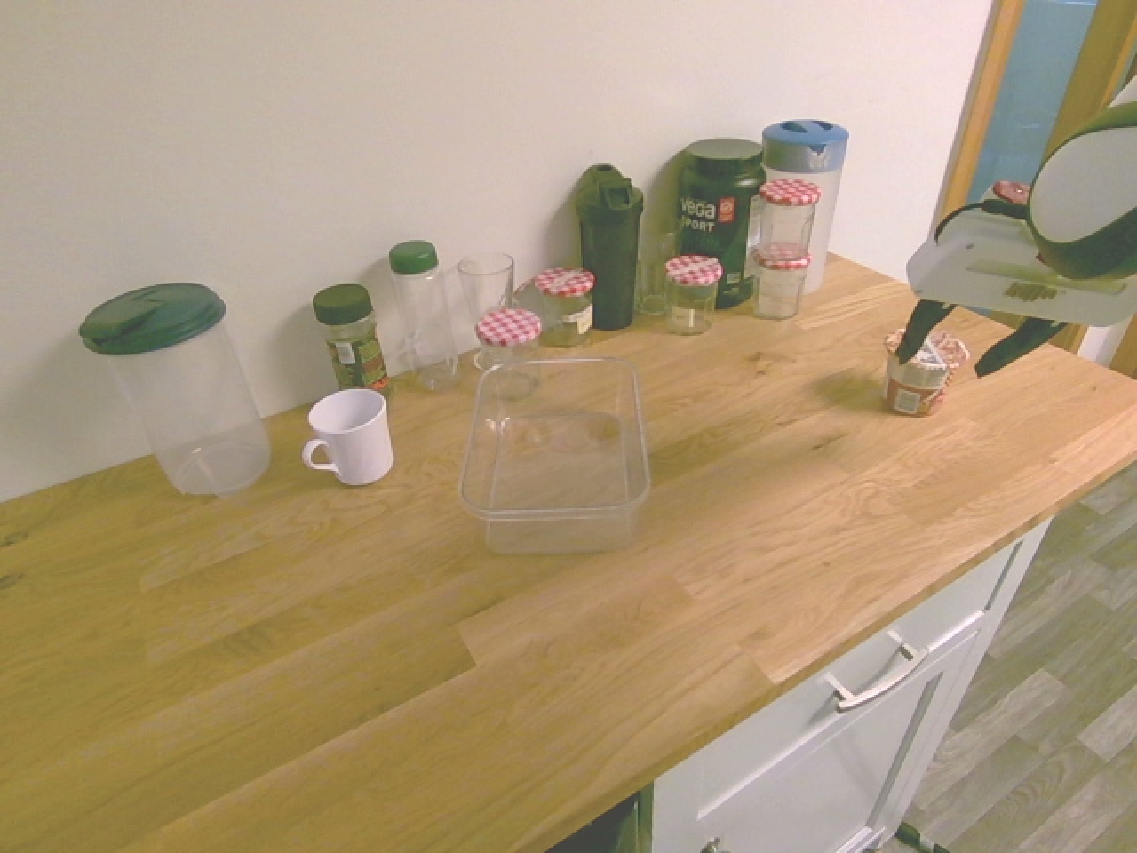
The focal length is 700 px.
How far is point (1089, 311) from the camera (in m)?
0.610
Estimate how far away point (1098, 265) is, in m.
0.412
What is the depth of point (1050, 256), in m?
0.436
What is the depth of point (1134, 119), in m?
0.397
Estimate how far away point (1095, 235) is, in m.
0.406
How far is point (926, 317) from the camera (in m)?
0.647
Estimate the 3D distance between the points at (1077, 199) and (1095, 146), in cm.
3.1
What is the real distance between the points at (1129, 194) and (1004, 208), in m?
0.171
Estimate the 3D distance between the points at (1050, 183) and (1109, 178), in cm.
3.7
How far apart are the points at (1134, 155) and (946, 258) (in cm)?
18.9
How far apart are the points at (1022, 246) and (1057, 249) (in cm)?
15.0
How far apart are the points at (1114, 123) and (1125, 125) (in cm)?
1.0
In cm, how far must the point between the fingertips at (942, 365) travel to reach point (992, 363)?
4.4
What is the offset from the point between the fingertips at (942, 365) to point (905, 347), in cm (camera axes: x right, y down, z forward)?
-4.8, -1.6, -1.9
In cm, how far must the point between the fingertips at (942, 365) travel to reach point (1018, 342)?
7.0
